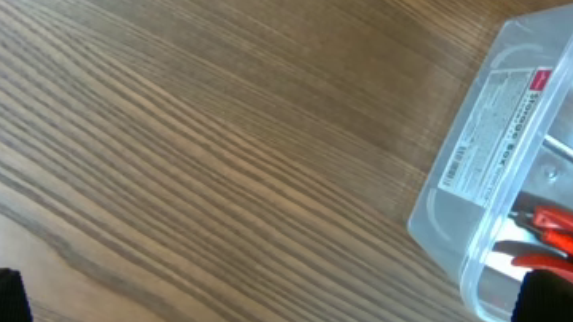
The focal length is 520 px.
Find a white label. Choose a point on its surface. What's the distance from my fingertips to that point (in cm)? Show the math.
Where the fingertips would meet: pixel (270, 294), depth ≈ 9.5 cm
White label: pixel (514, 86), depth ≈ 28.5 cm
Ahead = object depth - fingertip depth = 28.5 - 9.5 = 19.0 cm
Right of the fingertips ≈ 13.3 cm
Down from the fingertips ≈ -4.7 cm
Total distance = √(ahead² + right² + down²) = √(19.0² + 13.3² + (-4.7)²) = 23.7 cm
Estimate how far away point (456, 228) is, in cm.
28.2
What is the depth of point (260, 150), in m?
0.324
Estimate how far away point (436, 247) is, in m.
0.305
